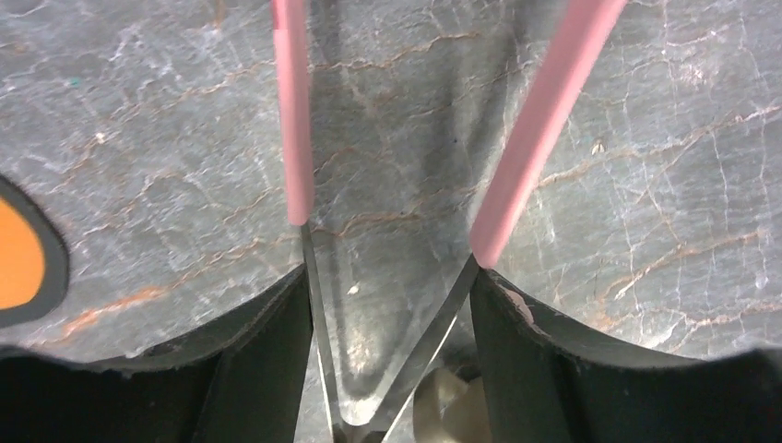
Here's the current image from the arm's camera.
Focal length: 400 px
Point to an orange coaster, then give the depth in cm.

(14, 254), 15.6 centimetres

